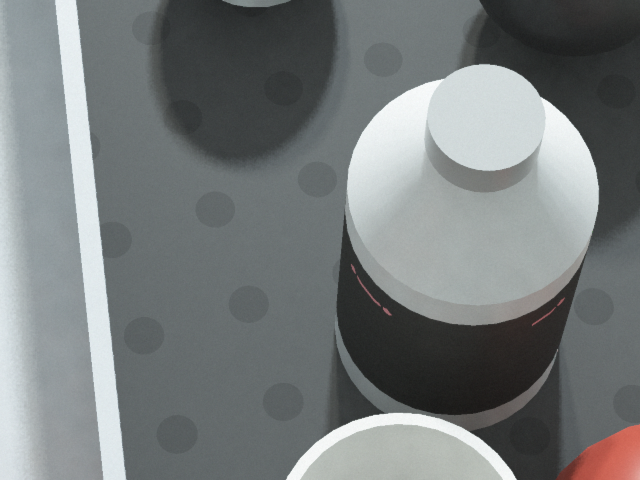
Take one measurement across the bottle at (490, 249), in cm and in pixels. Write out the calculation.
Actual size ≈ 6.5 cm
Endpoints: (344, 218), (581, 269)
Size in the image = sqrt((581 - 344)^2 + (269 - 218)^2) = 242 px
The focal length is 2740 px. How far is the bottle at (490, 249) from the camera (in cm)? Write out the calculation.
Distance = focal length * actual size / size in the image = 2740 * 6.5 / 242 = 73.6 cm
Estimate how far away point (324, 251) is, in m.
0.829
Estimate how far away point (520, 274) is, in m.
0.715
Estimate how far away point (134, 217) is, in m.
0.832
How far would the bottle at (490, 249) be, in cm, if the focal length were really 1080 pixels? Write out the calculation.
Distance = focal length * actual size / size in the image = 1080 * 6.5 / 242 = 29.0 cm
